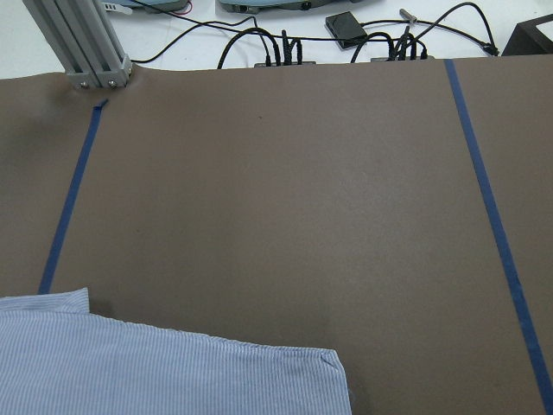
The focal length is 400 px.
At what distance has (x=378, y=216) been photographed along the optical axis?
1.202 feet

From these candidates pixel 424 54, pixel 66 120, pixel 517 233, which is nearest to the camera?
pixel 517 233

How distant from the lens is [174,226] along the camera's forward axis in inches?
14.66

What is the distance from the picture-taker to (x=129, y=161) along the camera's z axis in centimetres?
41.5

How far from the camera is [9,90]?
0.480 metres

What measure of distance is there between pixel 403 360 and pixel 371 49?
0.478m

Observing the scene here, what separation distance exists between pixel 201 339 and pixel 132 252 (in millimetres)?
105

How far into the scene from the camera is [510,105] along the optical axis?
426mm

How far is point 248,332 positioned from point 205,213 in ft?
0.390

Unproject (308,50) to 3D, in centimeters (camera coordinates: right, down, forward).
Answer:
(5.0, -24.9, 63.8)

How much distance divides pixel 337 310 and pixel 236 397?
0.101 meters

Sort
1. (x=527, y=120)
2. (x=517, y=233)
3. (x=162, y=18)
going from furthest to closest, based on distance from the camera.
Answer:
1. (x=162, y=18)
2. (x=527, y=120)
3. (x=517, y=233)

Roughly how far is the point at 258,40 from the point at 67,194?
16.20 inches

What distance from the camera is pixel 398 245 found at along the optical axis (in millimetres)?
351

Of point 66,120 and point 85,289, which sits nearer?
point 85,289

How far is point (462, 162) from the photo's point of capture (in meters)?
0.392

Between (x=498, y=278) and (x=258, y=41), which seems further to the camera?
(x=258, y=41)

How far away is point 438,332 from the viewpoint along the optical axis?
312 millimetres

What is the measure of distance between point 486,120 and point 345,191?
0.572ft

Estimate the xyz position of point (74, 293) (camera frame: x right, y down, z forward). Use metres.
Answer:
(-0.174, 0.075, 0.342)

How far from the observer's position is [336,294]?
33.1 cm

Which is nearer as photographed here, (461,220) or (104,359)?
(104,359)

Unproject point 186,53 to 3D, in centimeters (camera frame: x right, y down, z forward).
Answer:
(-15.1, -25.3, 66.0)
